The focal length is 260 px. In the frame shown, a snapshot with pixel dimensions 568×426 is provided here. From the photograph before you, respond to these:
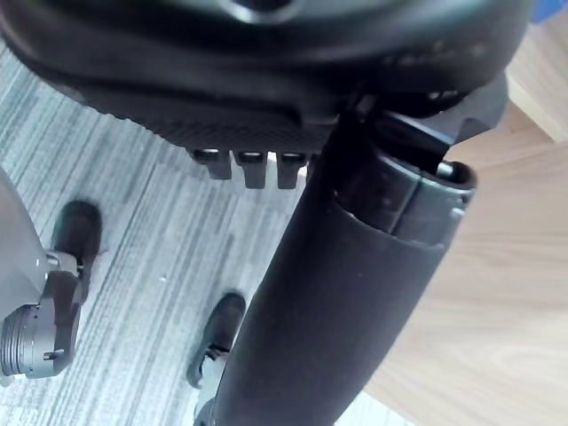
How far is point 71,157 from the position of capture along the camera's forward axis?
492mm

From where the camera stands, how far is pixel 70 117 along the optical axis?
49.6cm

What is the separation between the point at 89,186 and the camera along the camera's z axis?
1.635 ft

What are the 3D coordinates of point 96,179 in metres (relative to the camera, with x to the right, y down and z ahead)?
(-0.374, -0.091, 0.504)

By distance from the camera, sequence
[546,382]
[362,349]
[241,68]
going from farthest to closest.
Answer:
1. [546,382]
2. [362,349]
3. [241,68]

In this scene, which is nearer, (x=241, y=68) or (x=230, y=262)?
(x=241, y=68)

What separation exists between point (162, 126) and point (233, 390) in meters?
0.078

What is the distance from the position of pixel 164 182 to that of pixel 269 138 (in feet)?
1.794

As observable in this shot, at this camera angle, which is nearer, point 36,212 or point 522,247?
point 522,247

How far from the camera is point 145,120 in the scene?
6.3 cm

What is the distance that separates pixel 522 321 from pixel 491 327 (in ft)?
0.151

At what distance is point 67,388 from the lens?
0.459 m

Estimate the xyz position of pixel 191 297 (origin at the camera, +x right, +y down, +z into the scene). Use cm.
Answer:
(-21.2, 14.6, 55.2)

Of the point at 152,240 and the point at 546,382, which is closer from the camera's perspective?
the point at 546,382

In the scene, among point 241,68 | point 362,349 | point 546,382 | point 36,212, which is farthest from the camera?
point 36,212

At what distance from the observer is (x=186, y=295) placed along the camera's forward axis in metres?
0.549

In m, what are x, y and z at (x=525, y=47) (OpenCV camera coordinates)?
(0.286, -0.221, 0.314)

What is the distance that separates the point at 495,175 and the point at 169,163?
61.2cm

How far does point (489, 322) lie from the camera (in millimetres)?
409

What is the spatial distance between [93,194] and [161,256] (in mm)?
167

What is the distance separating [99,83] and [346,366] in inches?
3.05

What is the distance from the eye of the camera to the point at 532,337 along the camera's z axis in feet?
1.166

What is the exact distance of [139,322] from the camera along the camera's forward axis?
51.2 centimetres
